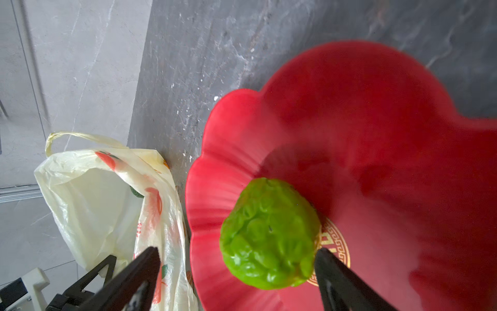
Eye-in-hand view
(1) How wide does the hand have to open to take the bumpy green fruit in inches? Return JSON.
Solution: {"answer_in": 2.5}
(2) Find the distance between the bumpy green fruit and the camera. In inches, please. Return JSON.
Solution: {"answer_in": 4.2}
(3) Estimate the distance from the camera to the red flower-shaped plate. In inches, please. Return JSON.
Solution: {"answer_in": 3.9}
